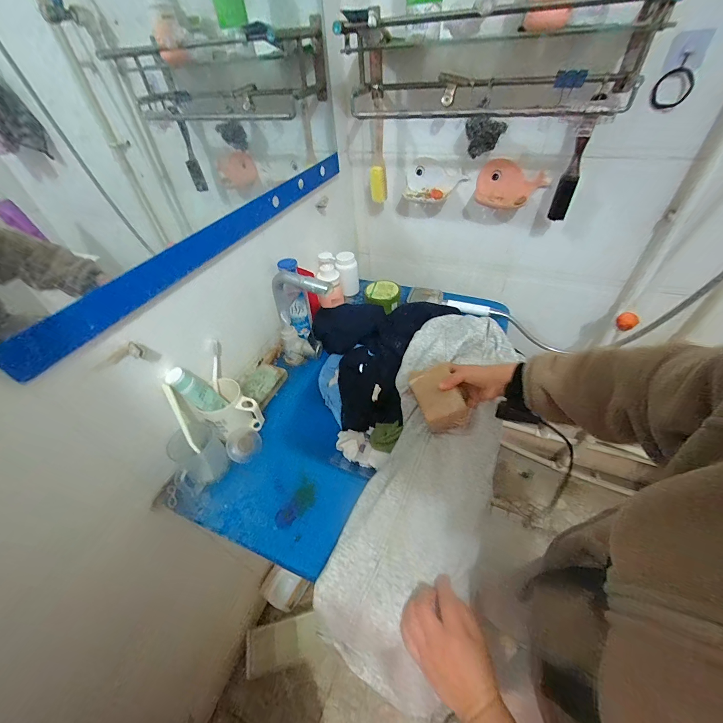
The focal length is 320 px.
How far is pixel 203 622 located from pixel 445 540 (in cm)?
90.6

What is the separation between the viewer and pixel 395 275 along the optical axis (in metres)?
1.040

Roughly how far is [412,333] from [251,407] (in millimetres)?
384

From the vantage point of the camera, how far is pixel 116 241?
1.432m

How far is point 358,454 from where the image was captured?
66.2cm

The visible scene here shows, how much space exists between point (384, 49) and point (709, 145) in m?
0.668

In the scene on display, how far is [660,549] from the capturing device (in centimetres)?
23.6

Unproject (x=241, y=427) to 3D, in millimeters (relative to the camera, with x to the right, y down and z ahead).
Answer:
(-231, 127, 610)

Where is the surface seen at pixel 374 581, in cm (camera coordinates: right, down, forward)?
(1.8, 29.8, 43.0)

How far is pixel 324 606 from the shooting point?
0.436m

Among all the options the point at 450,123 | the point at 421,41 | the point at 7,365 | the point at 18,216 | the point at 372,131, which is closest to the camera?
the point at 7,365

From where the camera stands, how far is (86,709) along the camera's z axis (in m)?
0.706

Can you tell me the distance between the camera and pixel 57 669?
704mm

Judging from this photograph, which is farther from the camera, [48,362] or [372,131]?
[372,131]

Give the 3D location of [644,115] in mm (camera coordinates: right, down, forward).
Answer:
(510, -444, 572)

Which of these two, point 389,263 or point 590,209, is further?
point 389,263

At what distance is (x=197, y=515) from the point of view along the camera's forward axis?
0.528m

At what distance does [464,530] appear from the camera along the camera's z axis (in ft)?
1.525

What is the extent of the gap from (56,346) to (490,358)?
700mm

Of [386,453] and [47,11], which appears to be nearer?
[386,453]

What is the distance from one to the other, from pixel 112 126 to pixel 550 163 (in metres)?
1.315

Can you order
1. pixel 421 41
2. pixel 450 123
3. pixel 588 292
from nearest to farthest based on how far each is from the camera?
pixel 421 41, pixel 450 123, pixel 588 292

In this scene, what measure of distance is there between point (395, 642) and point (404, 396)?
0.388 metres
